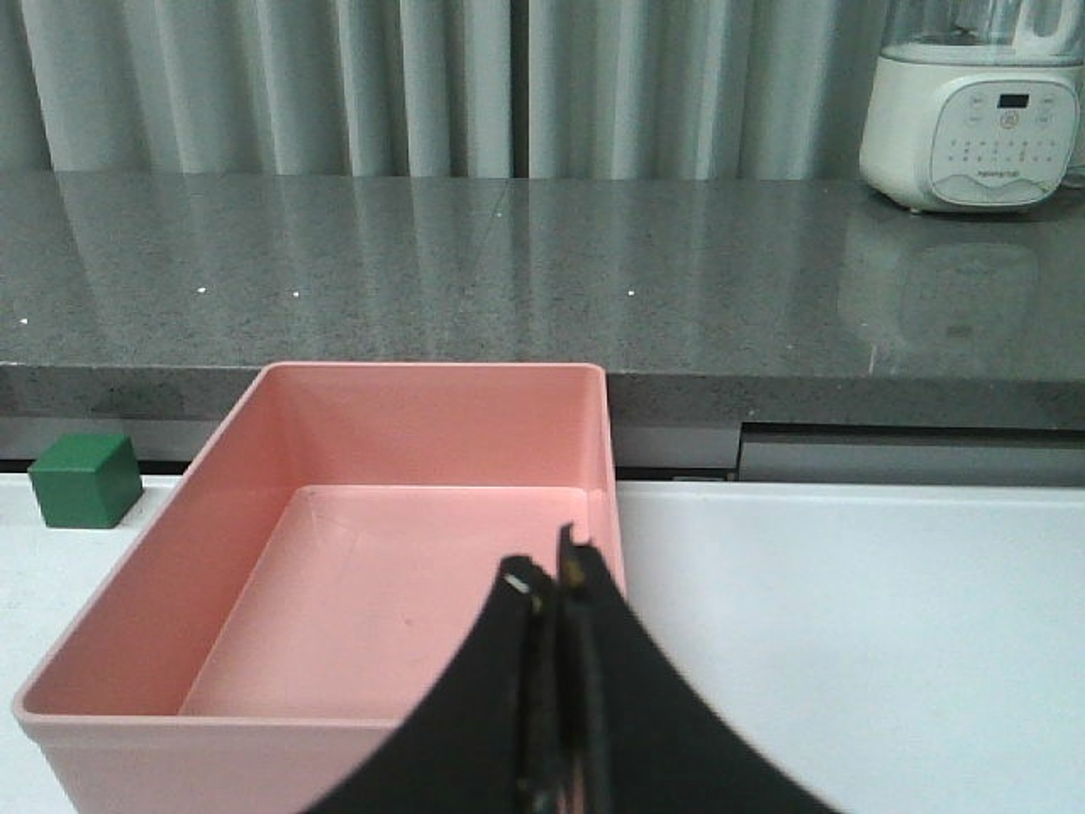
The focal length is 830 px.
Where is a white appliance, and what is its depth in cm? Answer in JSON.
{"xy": [973, 114], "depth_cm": 88.5}
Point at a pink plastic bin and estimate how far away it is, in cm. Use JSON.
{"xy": [311, 575], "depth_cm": 53.8}
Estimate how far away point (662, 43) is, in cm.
110.3
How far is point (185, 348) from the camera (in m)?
0.632
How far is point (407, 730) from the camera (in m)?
0.074
